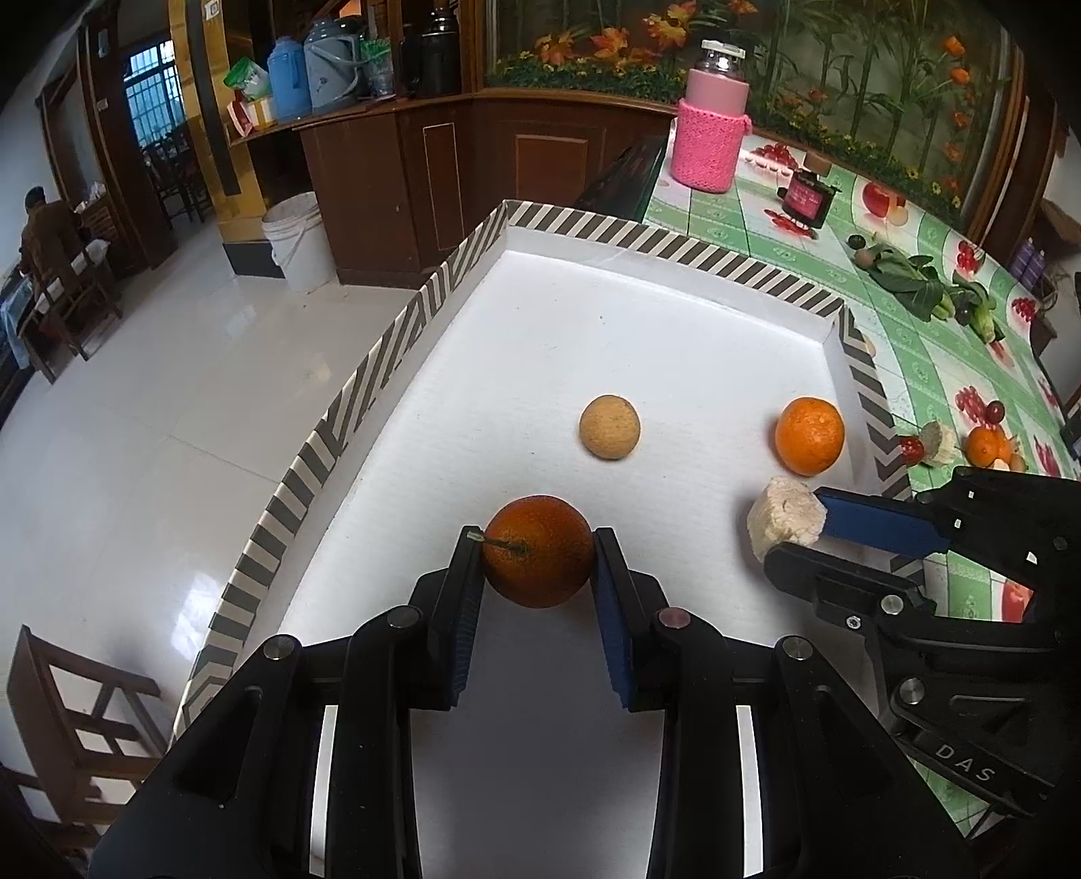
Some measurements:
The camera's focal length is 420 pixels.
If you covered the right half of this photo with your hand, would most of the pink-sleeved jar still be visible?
no
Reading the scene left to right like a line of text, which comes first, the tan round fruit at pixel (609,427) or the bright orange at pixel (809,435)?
the tan round fruit
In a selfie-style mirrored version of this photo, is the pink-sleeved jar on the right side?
no
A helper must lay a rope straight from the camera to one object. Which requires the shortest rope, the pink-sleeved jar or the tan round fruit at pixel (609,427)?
the tan round fruit
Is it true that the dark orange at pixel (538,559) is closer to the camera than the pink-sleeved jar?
yes
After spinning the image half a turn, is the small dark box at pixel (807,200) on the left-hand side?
yes
